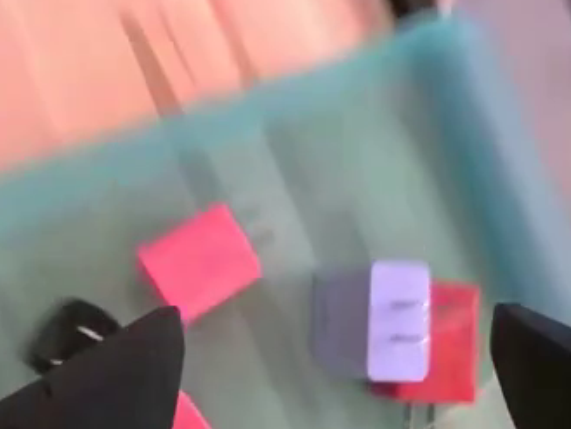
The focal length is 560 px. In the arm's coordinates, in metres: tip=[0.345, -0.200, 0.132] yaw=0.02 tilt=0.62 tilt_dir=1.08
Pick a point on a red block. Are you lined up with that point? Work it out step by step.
Red block: at (198, 259)
Where the gripper would land, going straight down: (212, 325)
Error right in the image ~ -0.013 m
Error up in the image ~ 0.024 m
Image right, in the arm's axes = (cos(yaw), sin(yaw)) = (cos(0.02), sin(0.02)) = (1.000, 0.020)
Image up, in the arm's axes = (-sin(yaw), cos(yaw)) = (-0.020, 1.000)
Move = error right * image right + error up * image up = -0.013 * (1.000, 0.020) + 0.024 * (-0.020, 1.000) = (-0.013, 0.024) m
New position = tip + move = (0.345, -0.200) + (-0.013, 0.024) = (0.332, -0.176) m
Length of the move = sqrt((-0.013)**2 + 0.024**2) = 0.027 m
Lined up (within 0.02 m)? 0.027 >= 0.02, so no
